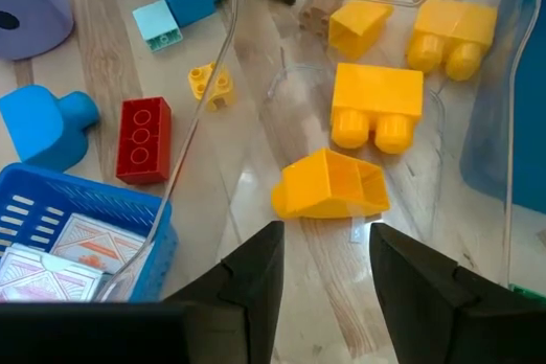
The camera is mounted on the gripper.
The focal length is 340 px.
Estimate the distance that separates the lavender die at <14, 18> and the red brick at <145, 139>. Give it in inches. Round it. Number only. 6
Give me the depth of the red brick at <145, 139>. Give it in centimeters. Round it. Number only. 26
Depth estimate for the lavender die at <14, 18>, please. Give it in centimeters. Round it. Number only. 28
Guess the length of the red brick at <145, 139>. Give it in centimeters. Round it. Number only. 7
